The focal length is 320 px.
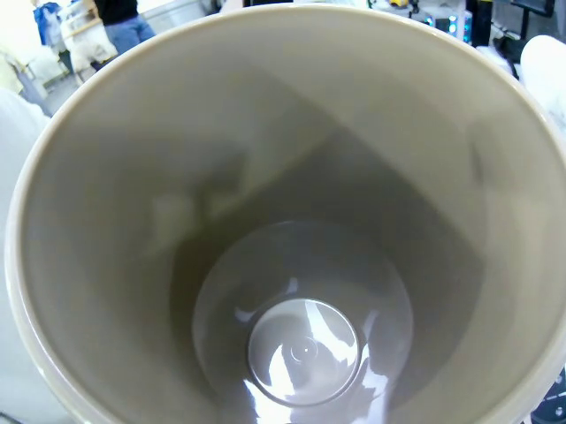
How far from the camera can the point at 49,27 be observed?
7.573ft

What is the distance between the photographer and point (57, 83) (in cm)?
322.7

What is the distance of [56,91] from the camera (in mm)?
3207

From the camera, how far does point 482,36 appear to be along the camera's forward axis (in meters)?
1.923

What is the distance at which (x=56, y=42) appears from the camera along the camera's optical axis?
8.242ft

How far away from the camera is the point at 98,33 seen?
2363 mm

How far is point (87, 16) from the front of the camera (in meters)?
2.222

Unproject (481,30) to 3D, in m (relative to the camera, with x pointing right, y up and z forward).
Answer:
(1.564, 1.621, 1.889)

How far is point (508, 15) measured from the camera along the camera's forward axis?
177.7cm

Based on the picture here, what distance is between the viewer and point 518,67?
50.23 inches
